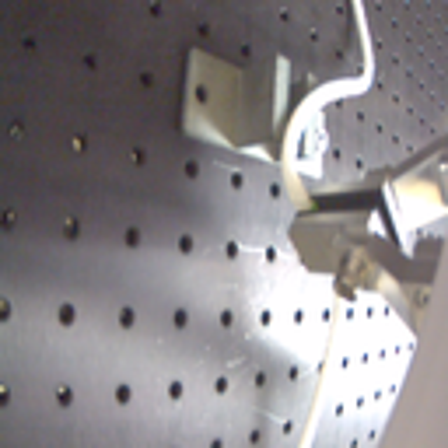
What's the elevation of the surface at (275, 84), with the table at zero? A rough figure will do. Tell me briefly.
Its height is 3 cm.
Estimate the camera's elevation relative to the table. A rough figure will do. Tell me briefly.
It's 14 cm up.
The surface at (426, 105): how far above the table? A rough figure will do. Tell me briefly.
Its height is 0 cm.
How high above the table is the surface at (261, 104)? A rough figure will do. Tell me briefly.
It's 2 cm up.
